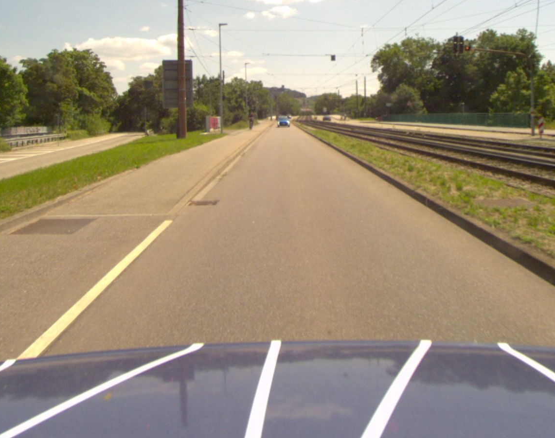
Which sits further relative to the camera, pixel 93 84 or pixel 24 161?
pixel 93 84

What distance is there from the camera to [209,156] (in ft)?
53.3

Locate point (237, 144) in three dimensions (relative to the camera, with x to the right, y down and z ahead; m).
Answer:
(-2.04, -3.84, 22.62)

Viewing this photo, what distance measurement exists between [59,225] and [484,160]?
12.3 meters

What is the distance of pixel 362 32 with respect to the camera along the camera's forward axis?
28511mm

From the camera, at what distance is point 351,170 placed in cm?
1228

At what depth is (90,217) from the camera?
7665 mm

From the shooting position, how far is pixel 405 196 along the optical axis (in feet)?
27.5

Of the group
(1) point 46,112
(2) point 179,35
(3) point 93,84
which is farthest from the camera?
(3) point 93,84

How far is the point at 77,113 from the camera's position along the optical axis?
6137cm

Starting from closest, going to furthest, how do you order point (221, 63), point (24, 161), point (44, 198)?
point (44, 198) → point (24, 161) → point (221, 63)

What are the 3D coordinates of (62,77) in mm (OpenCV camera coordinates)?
(-24097, -15723, 47320)

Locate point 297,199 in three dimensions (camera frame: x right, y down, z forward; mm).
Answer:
(405, -418, 8945)

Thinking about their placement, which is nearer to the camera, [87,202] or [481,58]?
[87,202]

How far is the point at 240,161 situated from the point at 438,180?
28.5 ft

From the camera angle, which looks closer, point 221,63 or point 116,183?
point 116,183

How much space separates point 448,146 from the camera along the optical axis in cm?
1884

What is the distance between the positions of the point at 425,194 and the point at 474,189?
3.35 ft

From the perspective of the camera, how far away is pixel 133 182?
10675mm

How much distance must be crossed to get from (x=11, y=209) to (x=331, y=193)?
5.83 m

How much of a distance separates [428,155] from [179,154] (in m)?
9.15

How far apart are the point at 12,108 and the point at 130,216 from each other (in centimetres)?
3504

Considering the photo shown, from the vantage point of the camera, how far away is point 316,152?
1808cm
